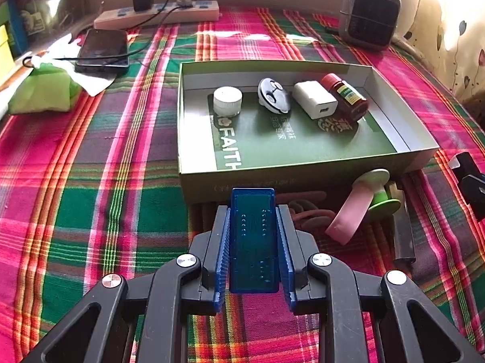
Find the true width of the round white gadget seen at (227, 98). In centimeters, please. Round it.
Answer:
3 cm
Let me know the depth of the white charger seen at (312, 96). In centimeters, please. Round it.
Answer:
24 cm
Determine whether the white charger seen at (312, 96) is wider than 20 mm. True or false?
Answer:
true
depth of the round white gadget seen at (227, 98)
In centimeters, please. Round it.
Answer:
23 cm
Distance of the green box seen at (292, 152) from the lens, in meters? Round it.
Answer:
0.21 m
